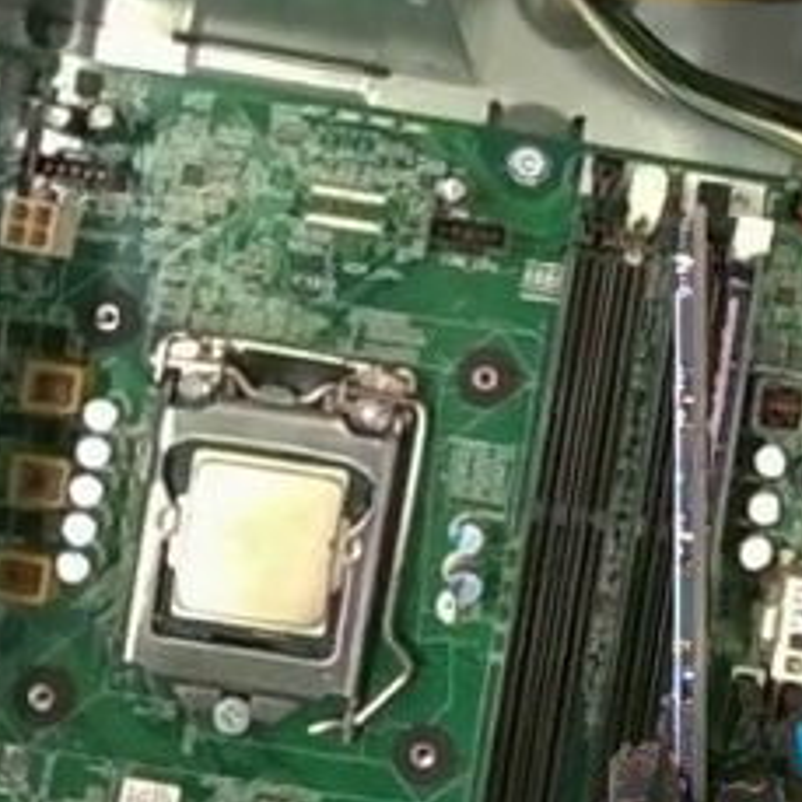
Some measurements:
> For a 7 cm opening, is the silver square processor seen at (260,516) narrow enough?
yes
> Give the depth of the silver square processor seen at (260,516) relative to the camera. Use centimeters.
26.7
